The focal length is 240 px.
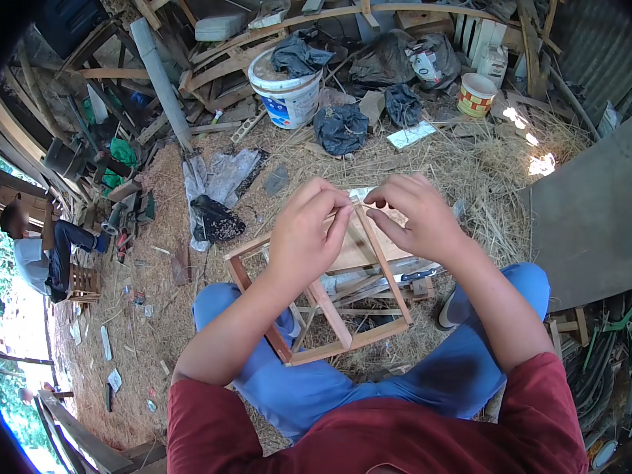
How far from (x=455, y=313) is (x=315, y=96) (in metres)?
1.014

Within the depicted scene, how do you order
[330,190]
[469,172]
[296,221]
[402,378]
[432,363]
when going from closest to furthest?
[296,221]
[330,190]
[432,363]
[402,378]
[469,172]

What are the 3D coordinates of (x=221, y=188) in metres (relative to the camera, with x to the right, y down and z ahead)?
(-0.438, -0.223, 1.051)

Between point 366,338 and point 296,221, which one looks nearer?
point 296,221

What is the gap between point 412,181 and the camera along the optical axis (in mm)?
285

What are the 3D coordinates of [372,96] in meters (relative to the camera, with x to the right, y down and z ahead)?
(0.259, -0.680, 1.004)

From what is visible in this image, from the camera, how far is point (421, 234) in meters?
0.272

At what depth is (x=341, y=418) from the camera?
0.321 metres

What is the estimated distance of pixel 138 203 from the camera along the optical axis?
1.037 meters

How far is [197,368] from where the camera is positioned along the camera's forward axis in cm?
28.4

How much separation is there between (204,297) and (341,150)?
82.9cm

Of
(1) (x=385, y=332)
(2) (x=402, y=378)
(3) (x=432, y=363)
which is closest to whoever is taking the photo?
(1) (x=385, y=332)

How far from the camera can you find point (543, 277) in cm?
28.8

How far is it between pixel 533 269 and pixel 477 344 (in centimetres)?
17.4

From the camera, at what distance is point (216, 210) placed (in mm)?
999

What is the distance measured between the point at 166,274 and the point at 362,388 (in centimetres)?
105.4

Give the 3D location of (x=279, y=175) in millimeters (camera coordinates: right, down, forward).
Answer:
(-166, -273, 1051)

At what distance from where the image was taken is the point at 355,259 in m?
0.639

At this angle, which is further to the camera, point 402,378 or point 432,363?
point 402,378

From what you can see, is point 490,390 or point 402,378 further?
point 402,378

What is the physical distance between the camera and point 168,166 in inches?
43.28

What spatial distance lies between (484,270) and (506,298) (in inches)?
2.19

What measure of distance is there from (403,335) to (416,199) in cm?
66.7
